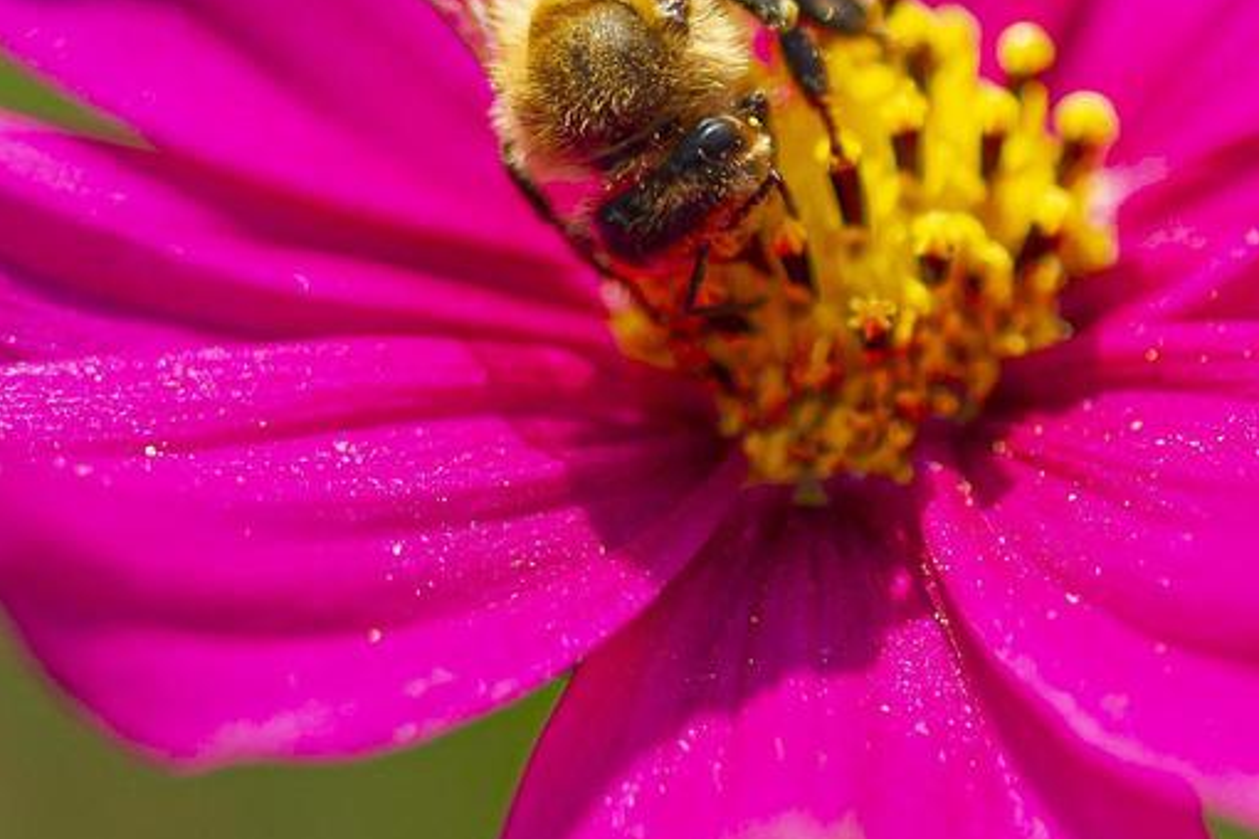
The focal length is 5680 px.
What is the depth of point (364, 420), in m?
0.13
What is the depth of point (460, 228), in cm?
13.4
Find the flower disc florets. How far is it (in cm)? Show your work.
Pixel: (889, 245)
Edges: (736, 445), (1045, 35)
Apparent size = √((1045 − 736)² + (445 − 35)²) = 513 px
True size ≈ 1.2 cm
Distance = focal length × true size / apparent size = 5680 × 1.2 / 513 = 13.3 cm
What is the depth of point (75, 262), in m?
0.13
